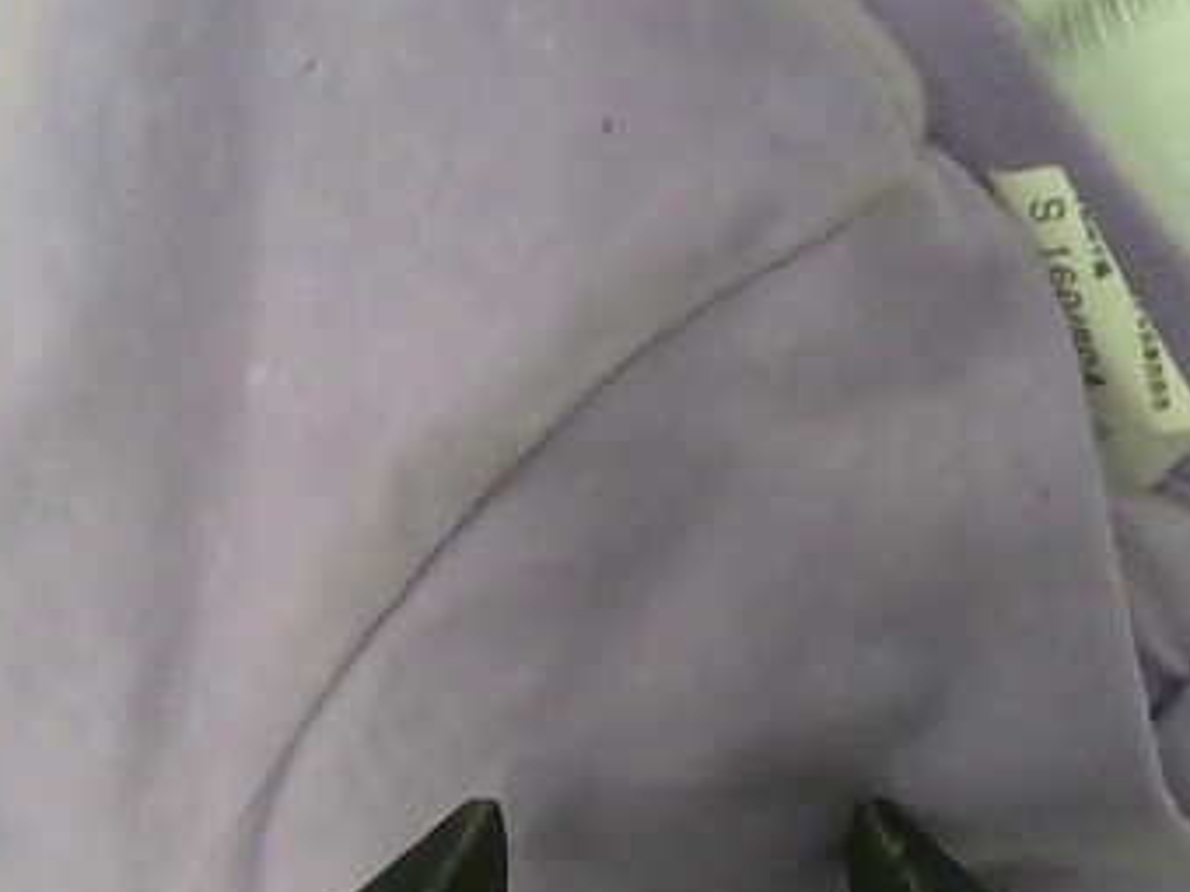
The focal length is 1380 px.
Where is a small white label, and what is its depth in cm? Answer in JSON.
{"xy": [1149, 425], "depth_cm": 13.1}
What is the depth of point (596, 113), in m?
0.134
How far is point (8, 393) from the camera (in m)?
0.164
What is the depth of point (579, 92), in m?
0.134
